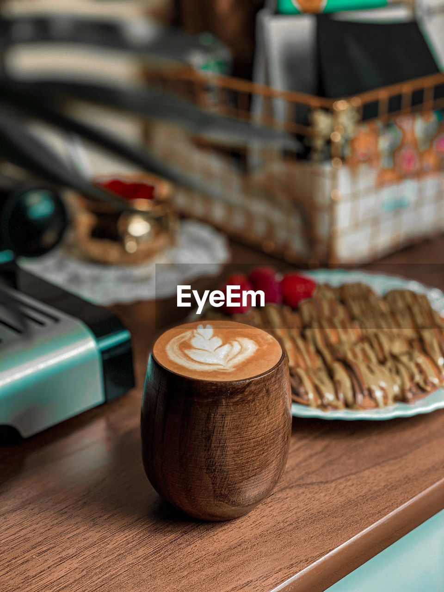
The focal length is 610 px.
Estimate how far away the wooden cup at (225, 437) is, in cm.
36.8
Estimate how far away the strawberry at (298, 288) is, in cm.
65.5
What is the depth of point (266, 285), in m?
0.666
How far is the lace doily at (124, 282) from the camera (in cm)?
84.3
